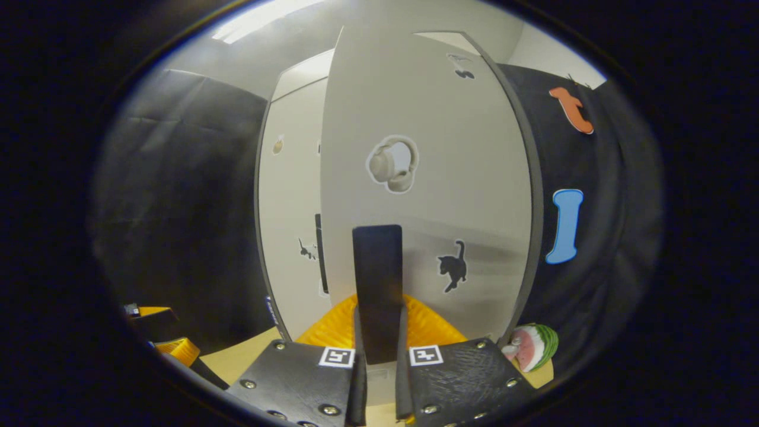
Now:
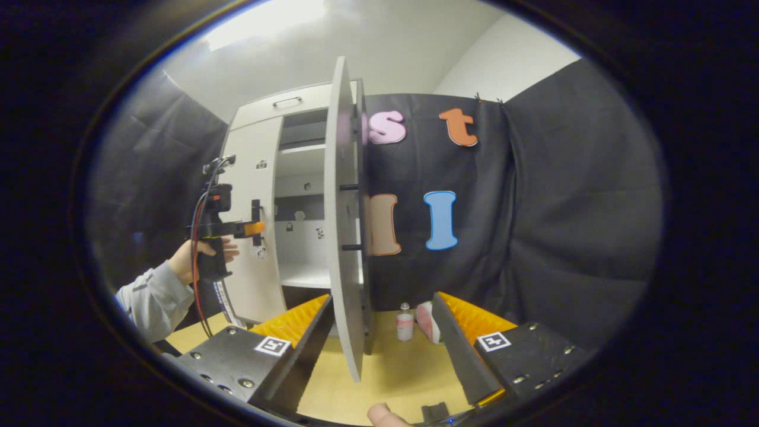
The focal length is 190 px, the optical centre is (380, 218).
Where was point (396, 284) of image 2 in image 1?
hidden
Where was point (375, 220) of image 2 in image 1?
hidden
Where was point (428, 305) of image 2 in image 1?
[529, 328]
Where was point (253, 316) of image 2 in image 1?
hidden
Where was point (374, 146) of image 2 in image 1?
hidden
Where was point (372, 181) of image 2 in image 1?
hidden
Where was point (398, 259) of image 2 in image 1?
hidden
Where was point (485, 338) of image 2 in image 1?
on the gripper
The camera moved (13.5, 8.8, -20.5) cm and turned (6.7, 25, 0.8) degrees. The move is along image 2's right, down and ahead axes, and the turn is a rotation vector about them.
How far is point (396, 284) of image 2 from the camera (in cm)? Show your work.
Match in image 1: hidden, so can't triangulate
Depth ≈ 93.7 cm
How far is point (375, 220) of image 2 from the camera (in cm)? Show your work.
Match in image 1: hidden, so can't triangulate
Depth ≈ 91.6 cm
